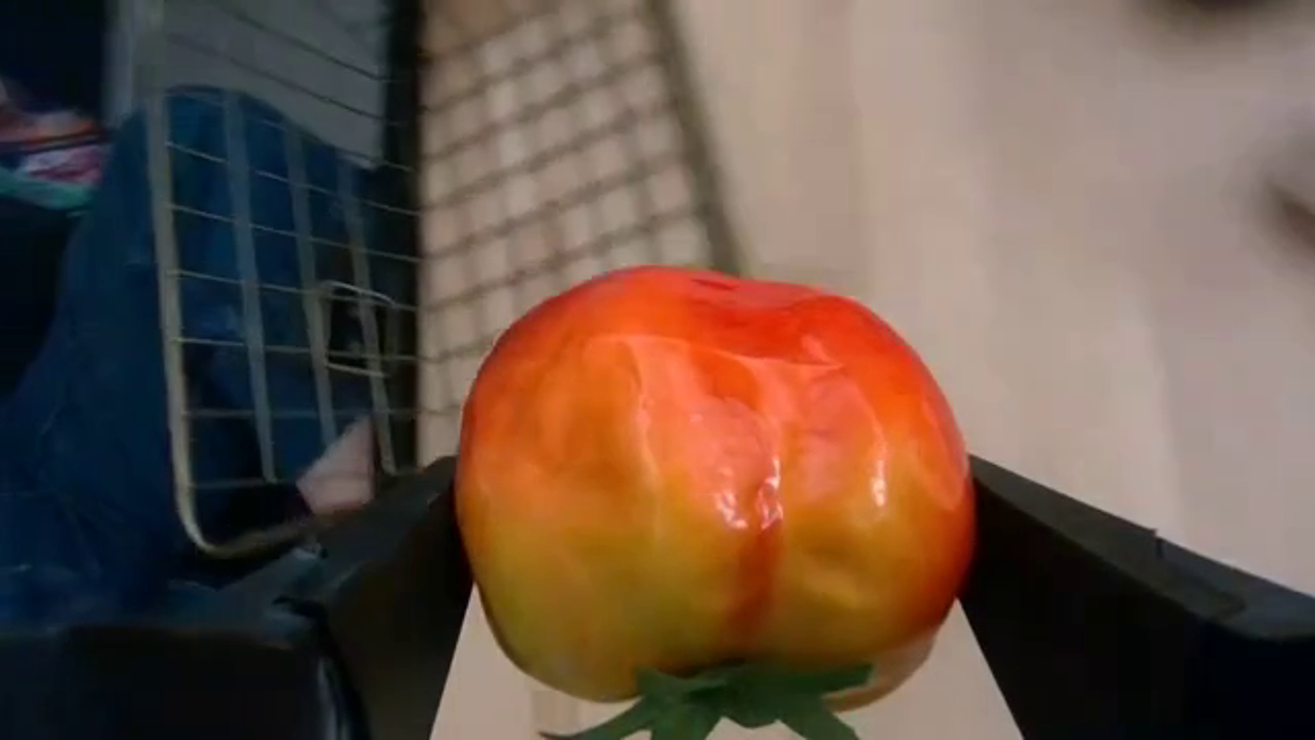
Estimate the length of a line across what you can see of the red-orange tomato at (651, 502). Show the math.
Real size ≈ 6.6 cm
Endpoints: (455, 502), (974, 502)
Size in the image = 974 - 455 = 519 px
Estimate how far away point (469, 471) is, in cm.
8.7
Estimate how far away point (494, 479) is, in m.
0.084
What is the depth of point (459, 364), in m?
0.354
